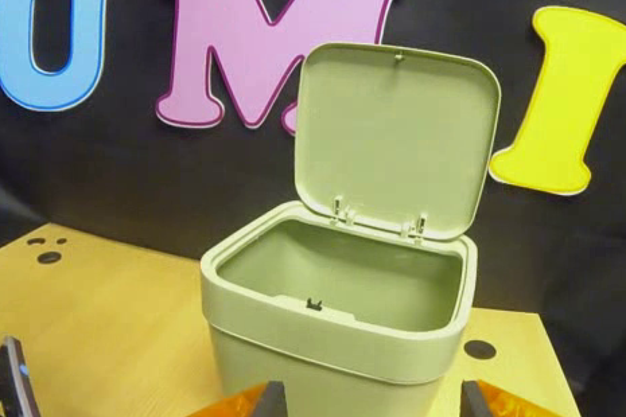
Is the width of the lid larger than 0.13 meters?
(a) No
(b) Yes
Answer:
(b)
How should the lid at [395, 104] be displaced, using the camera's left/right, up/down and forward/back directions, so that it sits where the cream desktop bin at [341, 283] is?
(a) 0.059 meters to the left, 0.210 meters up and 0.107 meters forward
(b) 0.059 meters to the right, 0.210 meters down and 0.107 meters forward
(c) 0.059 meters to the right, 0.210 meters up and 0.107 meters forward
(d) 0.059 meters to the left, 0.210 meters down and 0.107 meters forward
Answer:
(d)
